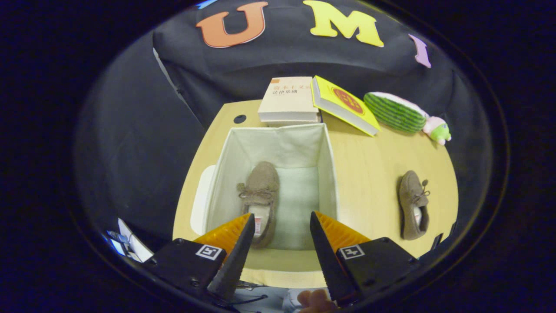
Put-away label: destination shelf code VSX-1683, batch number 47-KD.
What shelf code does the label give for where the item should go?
The label gives the destination shelf code as VSX-1683.

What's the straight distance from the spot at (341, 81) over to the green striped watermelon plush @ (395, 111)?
approx. 0.304m

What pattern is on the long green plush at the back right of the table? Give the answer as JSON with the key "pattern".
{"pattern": "stripes"}

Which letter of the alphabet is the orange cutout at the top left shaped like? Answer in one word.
U

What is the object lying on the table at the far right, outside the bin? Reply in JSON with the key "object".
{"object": "shoe"}

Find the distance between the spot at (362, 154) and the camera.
approx. 0.372m

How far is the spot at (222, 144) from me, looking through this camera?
approx. 0.493m

